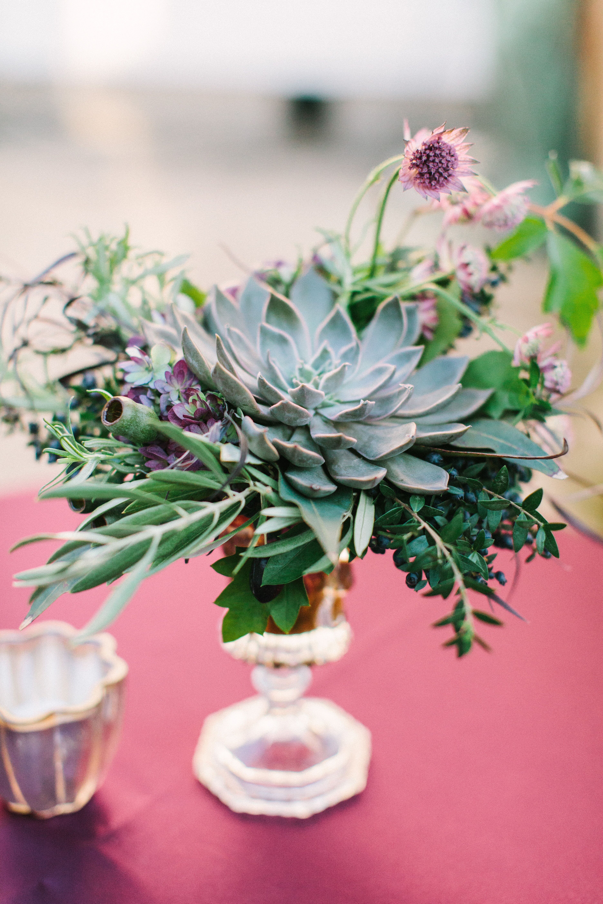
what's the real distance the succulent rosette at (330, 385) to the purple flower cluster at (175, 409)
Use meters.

0.073 meters.

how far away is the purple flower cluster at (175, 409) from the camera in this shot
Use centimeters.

38.7 centimeters.

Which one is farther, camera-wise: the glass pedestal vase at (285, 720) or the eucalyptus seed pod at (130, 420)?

The glass pedestal vase.

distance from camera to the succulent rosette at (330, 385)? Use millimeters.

422 millimeters.

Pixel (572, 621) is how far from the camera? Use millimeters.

630 millimeters.

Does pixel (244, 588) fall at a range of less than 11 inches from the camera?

No.

